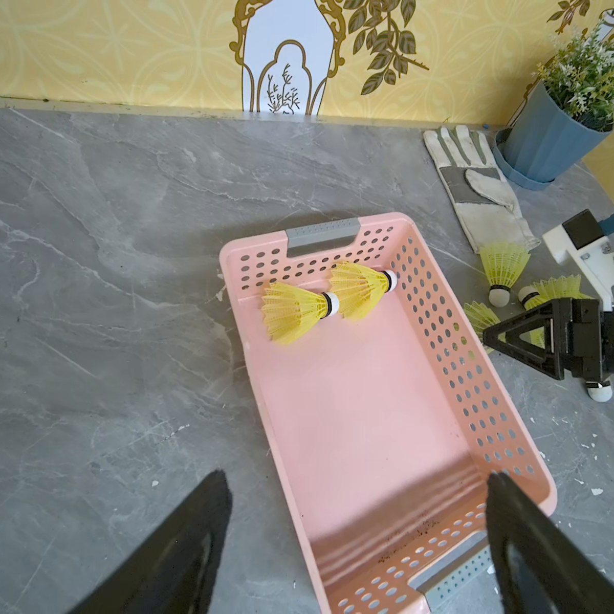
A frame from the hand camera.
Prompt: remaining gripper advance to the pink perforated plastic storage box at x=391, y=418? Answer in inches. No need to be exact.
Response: Approximately 8 in

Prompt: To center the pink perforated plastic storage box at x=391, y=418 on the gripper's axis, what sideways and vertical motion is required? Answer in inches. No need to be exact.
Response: Right 2 in, down 7 in

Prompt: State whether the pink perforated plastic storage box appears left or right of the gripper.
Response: Right

